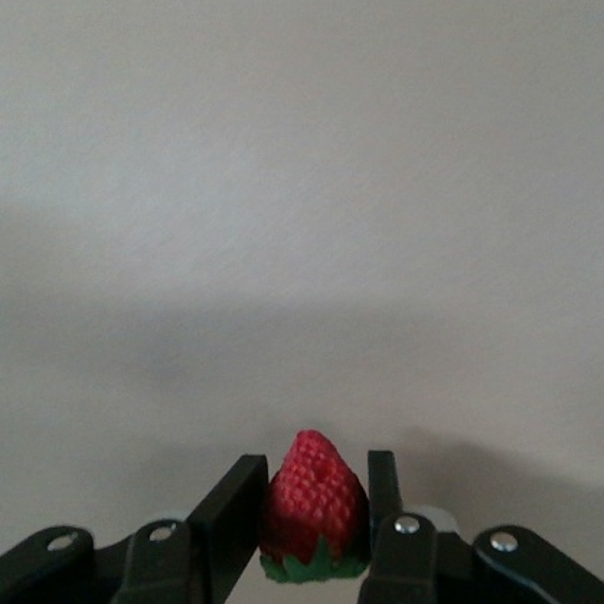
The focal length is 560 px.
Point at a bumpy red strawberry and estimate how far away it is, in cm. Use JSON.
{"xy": [312, 503], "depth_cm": 12.9}
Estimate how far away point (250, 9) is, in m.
0.222
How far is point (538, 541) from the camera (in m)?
0.109
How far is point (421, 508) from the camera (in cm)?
18.0
